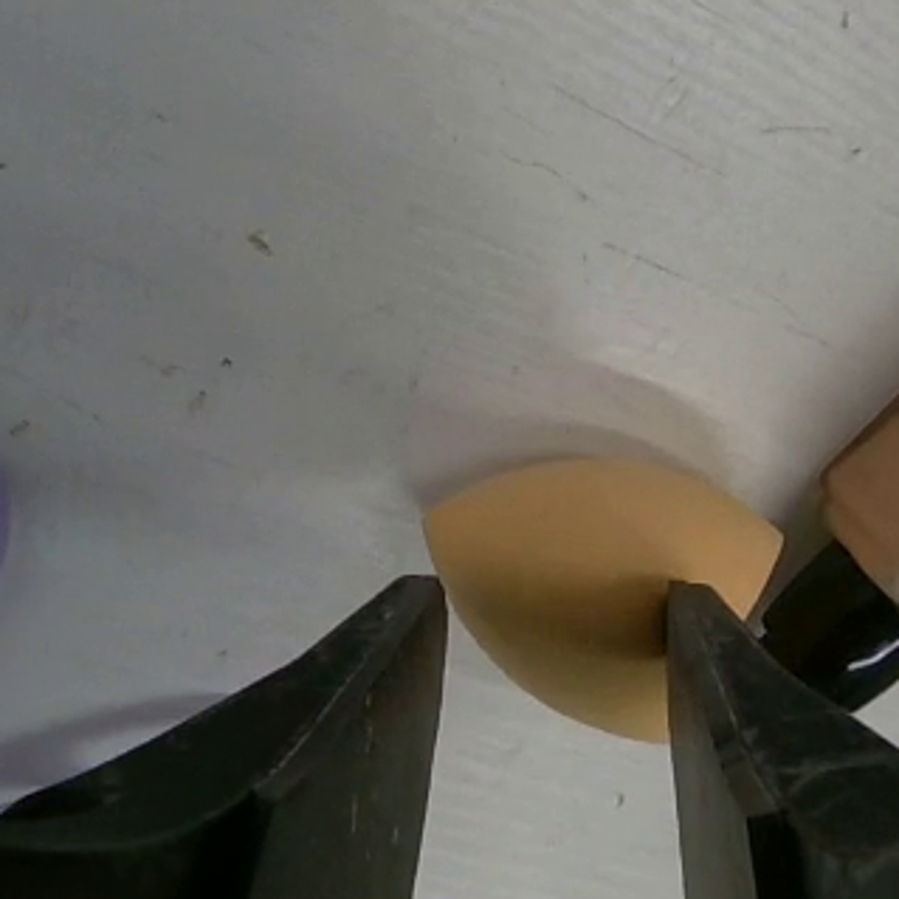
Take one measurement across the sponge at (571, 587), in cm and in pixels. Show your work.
True span ≈ 4.0 cm
Opposite edges: (512, 677), (653, 463)
Span in pixels = √((653 - 512)² + (677 - 463)²) = 256 px
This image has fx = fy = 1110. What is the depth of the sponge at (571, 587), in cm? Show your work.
Distance from the camera = focal length · true span / span in pixels = 1110 · 4.0 / 256 = 17.3 cm
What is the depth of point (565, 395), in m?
0.172
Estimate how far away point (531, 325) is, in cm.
16.6
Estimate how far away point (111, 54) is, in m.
0.137
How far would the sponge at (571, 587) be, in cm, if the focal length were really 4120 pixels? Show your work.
Distance from the camera = focal length · true span / span in pixels = 4120 · 4.0 / 256 = 64.4 cm
